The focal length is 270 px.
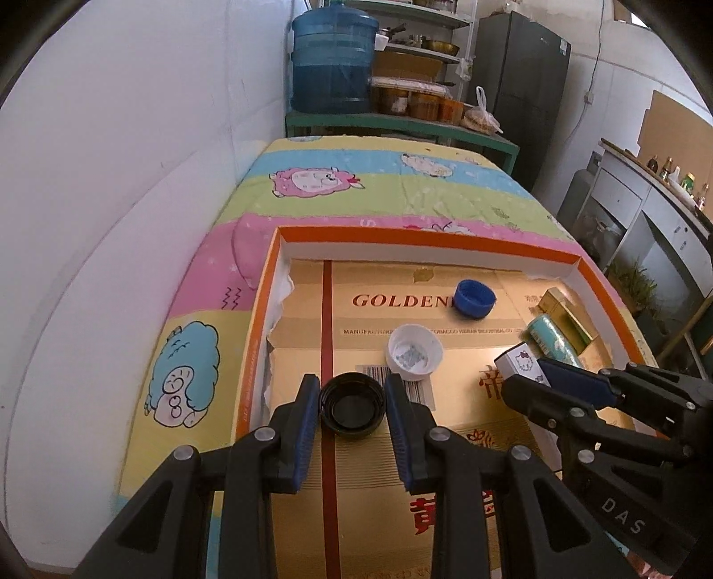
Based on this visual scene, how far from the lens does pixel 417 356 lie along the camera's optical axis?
0.486ft

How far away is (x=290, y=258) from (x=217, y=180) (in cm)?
16.9

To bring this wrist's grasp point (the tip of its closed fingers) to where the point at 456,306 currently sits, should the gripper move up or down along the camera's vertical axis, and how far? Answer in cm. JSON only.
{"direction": "up", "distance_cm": 3.8}

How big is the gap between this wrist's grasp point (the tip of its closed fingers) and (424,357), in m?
0.044

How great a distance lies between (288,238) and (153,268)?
10.7 centimetres

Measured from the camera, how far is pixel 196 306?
0.578 feet

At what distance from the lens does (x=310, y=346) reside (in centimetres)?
15.1

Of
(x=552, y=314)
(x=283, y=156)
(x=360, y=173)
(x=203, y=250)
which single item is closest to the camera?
(x=552, y=314)

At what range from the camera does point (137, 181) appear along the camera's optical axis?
126 millimetres

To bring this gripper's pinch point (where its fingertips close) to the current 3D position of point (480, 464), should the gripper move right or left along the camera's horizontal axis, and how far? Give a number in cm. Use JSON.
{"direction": "right", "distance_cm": 3.9}

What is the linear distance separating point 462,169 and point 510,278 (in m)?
0.306

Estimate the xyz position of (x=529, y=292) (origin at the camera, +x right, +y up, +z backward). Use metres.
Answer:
(0.157, 0.016, -0.208)

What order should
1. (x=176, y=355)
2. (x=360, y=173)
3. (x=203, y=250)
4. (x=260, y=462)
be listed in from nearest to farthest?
(x=260, y=462), (x=176, y=355), (x=203, y=250), (x=360, y=173)

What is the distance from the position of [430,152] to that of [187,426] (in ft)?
1.864

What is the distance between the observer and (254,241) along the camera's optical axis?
0.743 ft

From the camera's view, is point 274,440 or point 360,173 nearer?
point 274,440

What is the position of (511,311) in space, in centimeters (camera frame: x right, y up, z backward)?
(12.4, 0.0, -18.9)

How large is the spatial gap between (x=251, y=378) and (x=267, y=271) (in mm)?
68

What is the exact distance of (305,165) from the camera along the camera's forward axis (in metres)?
0.367

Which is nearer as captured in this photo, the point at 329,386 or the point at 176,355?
the point at 329,386

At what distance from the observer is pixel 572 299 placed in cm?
20.7

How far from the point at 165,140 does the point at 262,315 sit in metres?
0.170

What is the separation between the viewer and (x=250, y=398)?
0.115 meters

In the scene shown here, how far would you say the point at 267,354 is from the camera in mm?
144

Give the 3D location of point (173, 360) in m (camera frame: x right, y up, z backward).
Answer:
(-0.114, -0.031, -0.144)

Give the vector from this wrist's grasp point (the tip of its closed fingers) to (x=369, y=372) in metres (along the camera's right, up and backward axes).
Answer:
(0.009, 0.002, -0.012)
